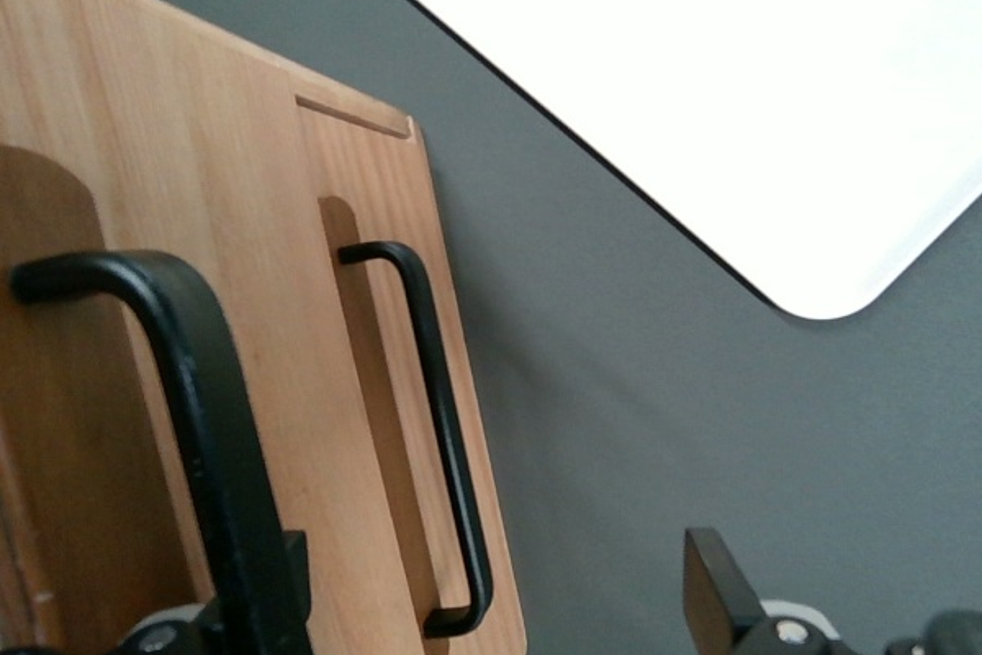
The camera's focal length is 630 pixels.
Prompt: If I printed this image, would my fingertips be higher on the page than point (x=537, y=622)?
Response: yes

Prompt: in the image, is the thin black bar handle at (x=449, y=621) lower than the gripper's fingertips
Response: yes

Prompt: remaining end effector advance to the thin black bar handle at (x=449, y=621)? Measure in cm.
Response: about 10.1 cm

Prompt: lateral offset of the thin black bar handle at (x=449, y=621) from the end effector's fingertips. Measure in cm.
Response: 2.6 cm left

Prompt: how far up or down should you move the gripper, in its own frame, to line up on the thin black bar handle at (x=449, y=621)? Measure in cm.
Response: 8.7 cm down

